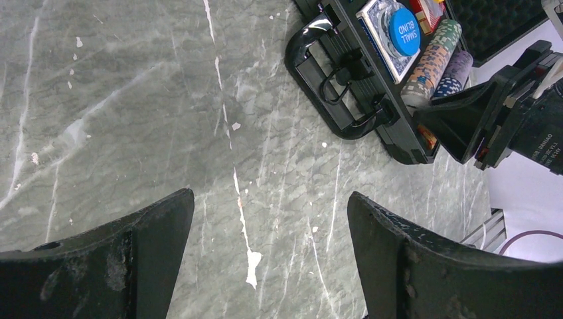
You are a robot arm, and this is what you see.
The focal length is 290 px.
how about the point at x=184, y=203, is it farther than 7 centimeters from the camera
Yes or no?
yes
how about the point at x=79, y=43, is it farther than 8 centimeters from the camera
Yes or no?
yes
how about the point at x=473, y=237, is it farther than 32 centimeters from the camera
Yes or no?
yes
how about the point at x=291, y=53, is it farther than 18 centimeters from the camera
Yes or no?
yes
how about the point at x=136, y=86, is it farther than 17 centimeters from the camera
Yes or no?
yes
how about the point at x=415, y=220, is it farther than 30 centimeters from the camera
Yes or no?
yes
